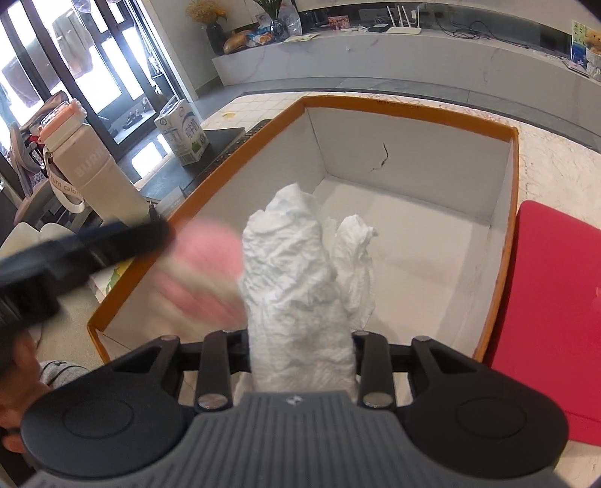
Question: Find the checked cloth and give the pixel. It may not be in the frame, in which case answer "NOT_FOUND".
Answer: NOT_FOUND

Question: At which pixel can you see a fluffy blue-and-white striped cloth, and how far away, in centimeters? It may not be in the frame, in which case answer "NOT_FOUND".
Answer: NOT_FOUND

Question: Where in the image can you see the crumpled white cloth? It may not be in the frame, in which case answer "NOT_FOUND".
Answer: (297, 278)

